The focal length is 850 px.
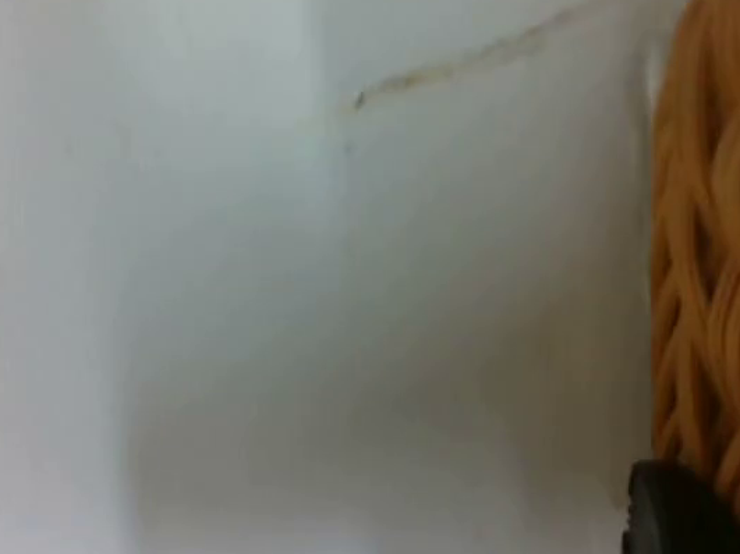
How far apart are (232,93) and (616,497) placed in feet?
0.260

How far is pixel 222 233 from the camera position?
0.109m

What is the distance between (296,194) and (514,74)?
0.111ft

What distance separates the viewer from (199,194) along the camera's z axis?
10.8 cm

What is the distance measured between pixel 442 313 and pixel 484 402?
1.4 cm

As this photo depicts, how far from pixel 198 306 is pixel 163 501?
0.083 feet

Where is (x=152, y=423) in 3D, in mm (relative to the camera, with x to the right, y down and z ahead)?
(-27, 19, 109)

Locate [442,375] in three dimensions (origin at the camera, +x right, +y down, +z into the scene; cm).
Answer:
(1.0, 1.4, 11.8)

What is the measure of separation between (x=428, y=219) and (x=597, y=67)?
3.2cm

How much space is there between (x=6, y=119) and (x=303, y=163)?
3.5 cm

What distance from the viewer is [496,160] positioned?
11.7 cm

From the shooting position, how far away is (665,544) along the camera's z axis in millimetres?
91

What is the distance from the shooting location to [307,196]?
0.366 ft

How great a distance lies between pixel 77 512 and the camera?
0.351 ft

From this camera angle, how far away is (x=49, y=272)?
0.104 metres

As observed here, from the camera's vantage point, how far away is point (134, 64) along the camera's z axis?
0.104 meters

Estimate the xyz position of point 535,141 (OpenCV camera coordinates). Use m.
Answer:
(0.023, -0.019, 0.117)

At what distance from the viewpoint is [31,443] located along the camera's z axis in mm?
104
